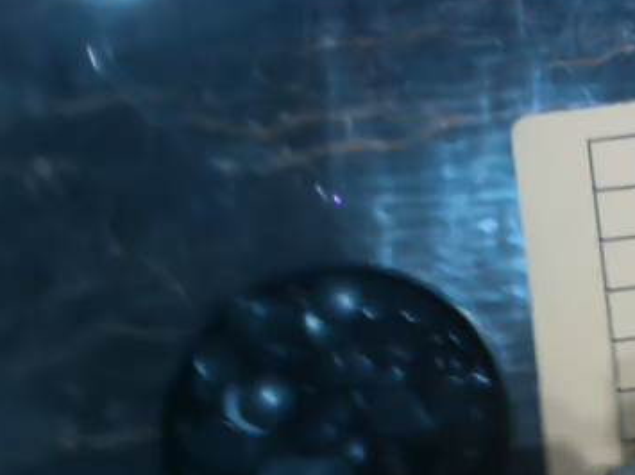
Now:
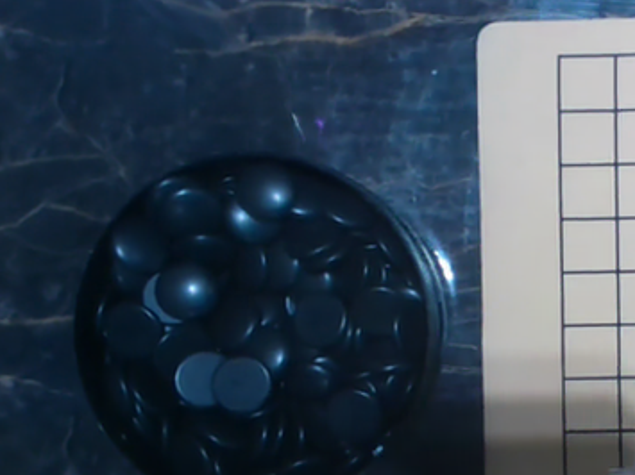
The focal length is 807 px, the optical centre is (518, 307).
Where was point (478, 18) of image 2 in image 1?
[509, 113]
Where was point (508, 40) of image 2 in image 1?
[540, 130]
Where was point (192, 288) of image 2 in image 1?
[273, 397]
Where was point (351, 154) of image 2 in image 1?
[401, 249]
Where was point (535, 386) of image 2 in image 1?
[596, 452]
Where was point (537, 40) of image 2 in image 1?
[566, 127]
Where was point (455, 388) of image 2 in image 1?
[521, 461]
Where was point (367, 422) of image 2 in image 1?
out of view
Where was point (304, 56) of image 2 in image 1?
[347, 161]
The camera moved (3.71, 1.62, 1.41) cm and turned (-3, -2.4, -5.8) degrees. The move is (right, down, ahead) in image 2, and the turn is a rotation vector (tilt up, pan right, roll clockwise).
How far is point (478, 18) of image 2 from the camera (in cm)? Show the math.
In image 1: (509, 113)
Lens distortion: small
With the camera's turn undone = (509, 113) rotated by (3, 2.4, 5.8) degrees = (565, 69)
Shift in x = 565 − 478 = 87 px
Pixels from centre = 565 − 518 = 47 px
Depth = (focal length × move right − pixels from centre × move ahead) ÷ shift = (807 × 3.71 − 47 × 1.41) ÷ 87 = (2993.97 − 66.27) ÷ 87 = 2927.7 ÷ 87 = 33.7 cm
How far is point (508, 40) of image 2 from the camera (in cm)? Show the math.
In image 1: (540, 130)
Lens distortion: small
With the camera's turn undone = (540, 130) rotated by (3, 2.4, 5.8) degrees = (595, 90)
Shift in x = 595 − 508 = 87 px
Pixels from centre = 595 − 518 = 77 px
Depth = (focal length × move right − pixels from centre × move ahead) ÷ shift = (807 × 3.71 − 77 × 1.41) ÷ 87 = (2993.97 − 108.57) ÷ 87 = 2885.4 ÷ 87 = 33.2 cm
